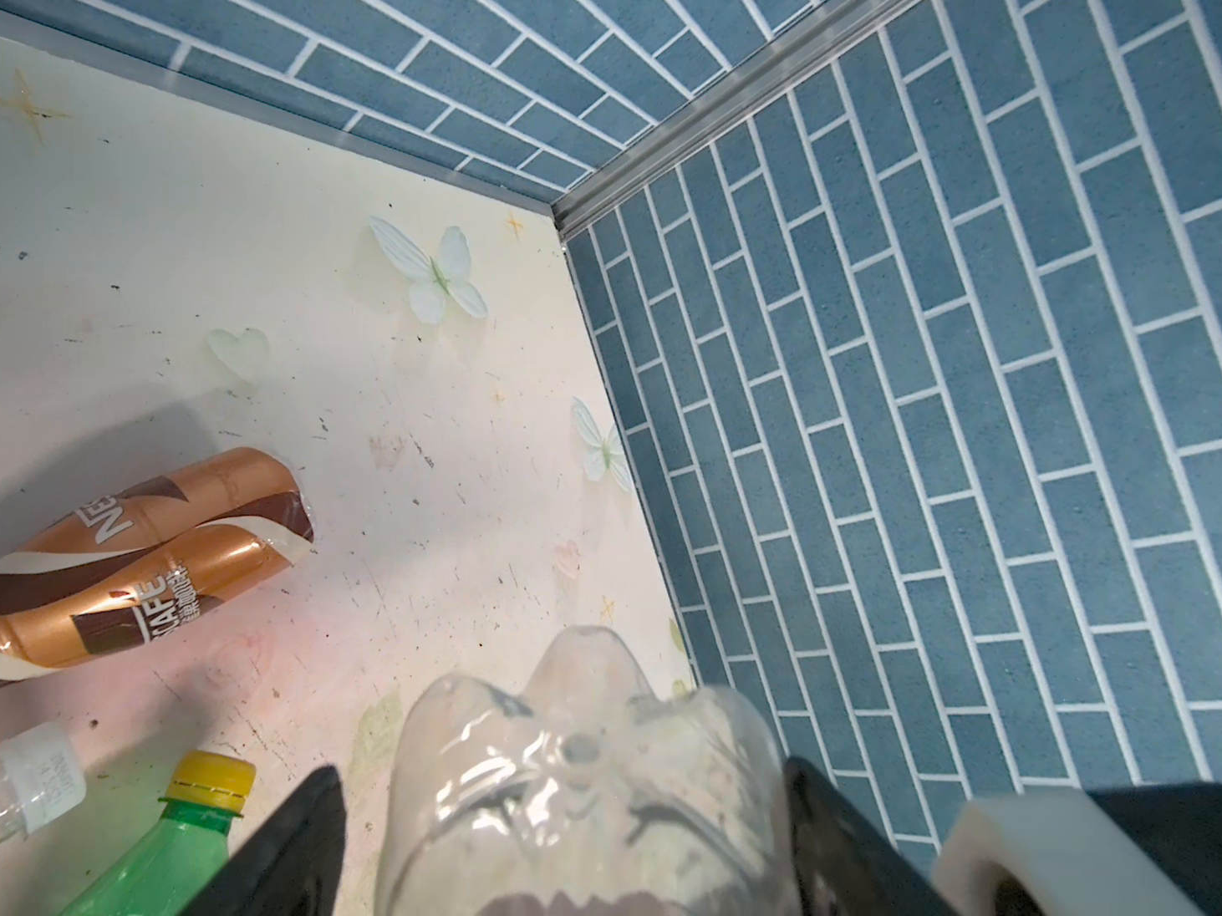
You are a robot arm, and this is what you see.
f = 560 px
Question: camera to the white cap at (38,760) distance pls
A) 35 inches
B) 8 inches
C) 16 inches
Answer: B)

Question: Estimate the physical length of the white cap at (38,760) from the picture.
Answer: 1 inch

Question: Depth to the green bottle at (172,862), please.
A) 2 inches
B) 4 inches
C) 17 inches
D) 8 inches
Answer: D)

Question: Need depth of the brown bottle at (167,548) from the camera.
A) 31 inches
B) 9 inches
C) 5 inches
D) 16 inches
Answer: B)

